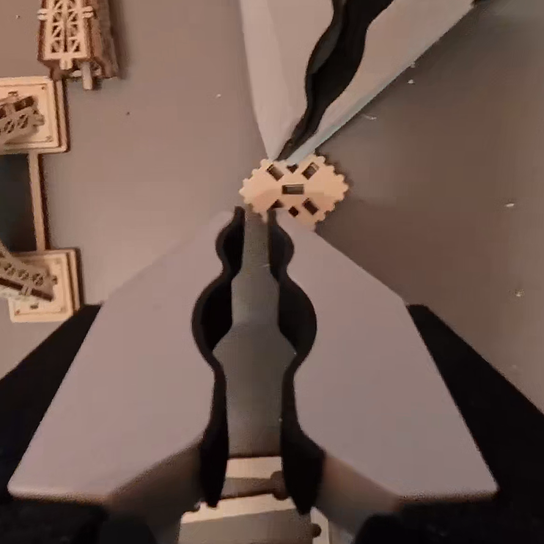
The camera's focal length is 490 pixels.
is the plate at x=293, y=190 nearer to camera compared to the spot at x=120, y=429 No
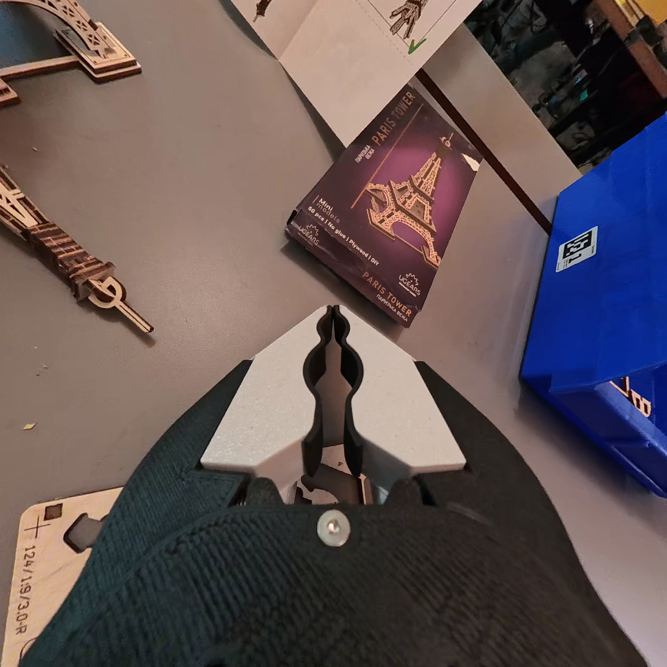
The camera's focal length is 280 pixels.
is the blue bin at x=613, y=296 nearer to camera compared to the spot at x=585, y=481 Yes
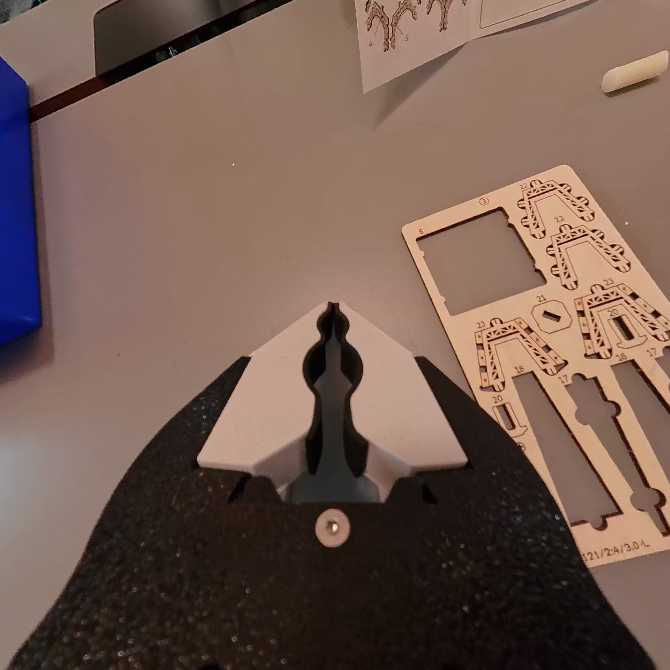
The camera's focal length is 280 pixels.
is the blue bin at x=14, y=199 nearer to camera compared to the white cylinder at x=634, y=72 No
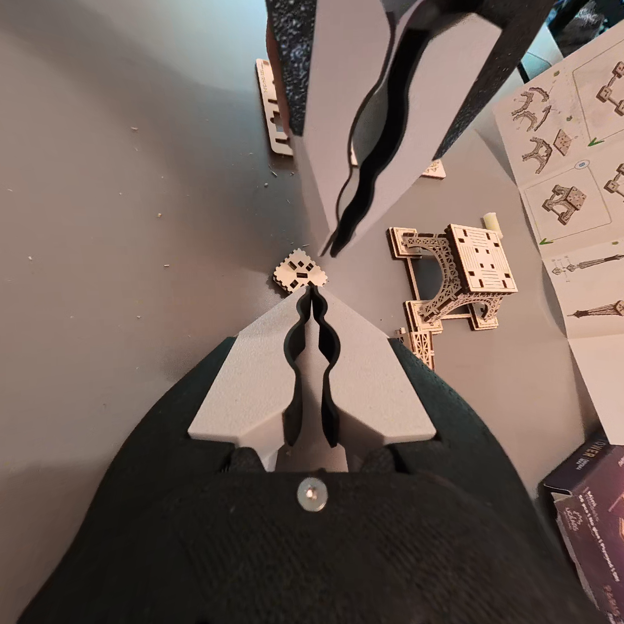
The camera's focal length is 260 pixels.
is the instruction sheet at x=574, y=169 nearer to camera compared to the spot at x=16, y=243 No
